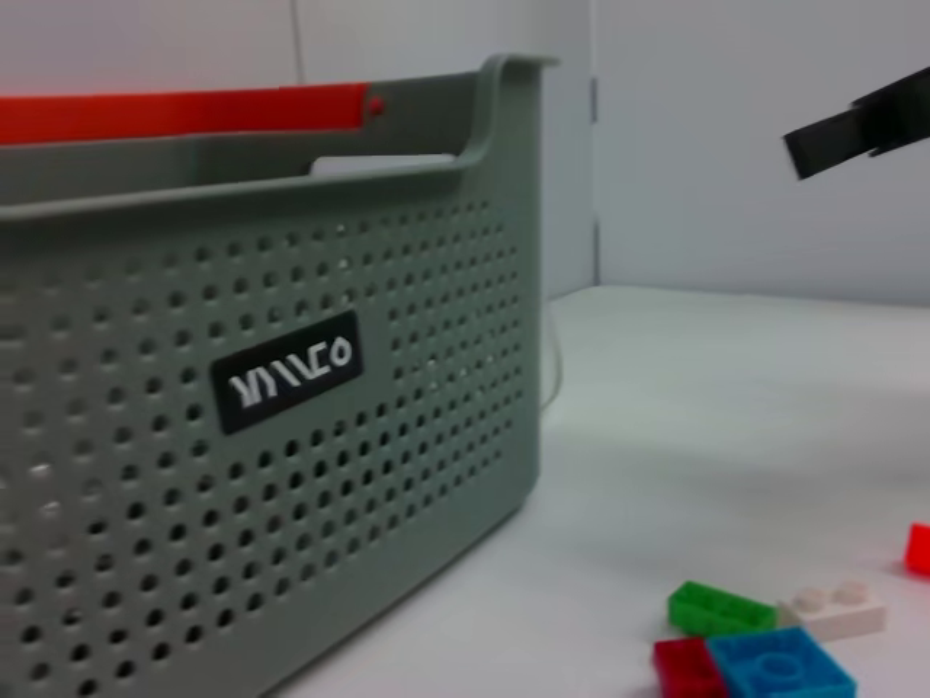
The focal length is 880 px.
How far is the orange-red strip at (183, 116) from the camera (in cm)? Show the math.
Physical span ~ 2.2 cm
Edge pixels: (182, 93), (184, 134)
Apparent span = sqrt((184 - 182)**2 + (134 - 93)**2) = 41 px
Distance = focal length * physical span / apparent span = 880 * 2.2 / 41 = 47.2 cm
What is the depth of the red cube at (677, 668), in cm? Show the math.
Physical span ~ 1.7 cm
Edge pixels: (656, 668), (715, 668)
Apparent span = 715 - 656 = 59 px
Distance = focal length * physical span / apparent span = 880 * 1.7 / 59 = 25.4 cm
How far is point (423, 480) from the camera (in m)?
0.323
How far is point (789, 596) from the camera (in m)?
0.325
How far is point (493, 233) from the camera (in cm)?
34.3
